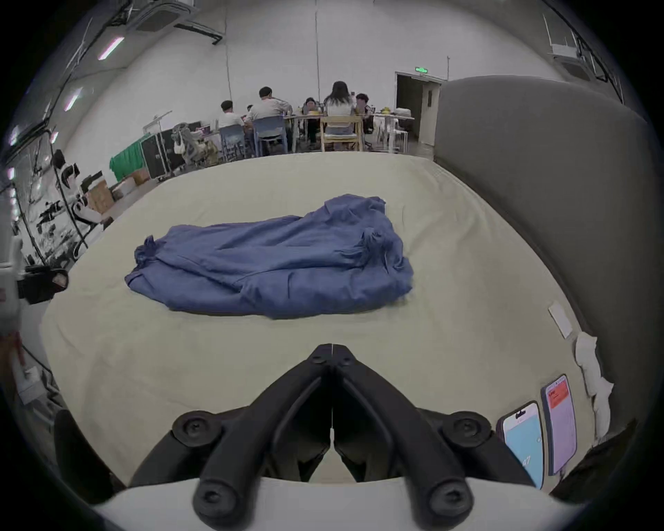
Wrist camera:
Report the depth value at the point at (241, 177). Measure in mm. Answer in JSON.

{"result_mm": 787}

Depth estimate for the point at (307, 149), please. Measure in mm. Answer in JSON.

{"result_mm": 3563}

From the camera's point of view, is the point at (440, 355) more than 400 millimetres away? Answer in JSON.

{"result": false}

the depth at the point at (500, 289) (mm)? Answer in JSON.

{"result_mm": 284}

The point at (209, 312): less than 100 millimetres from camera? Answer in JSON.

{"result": false}

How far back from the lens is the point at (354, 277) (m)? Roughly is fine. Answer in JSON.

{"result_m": 0.29}

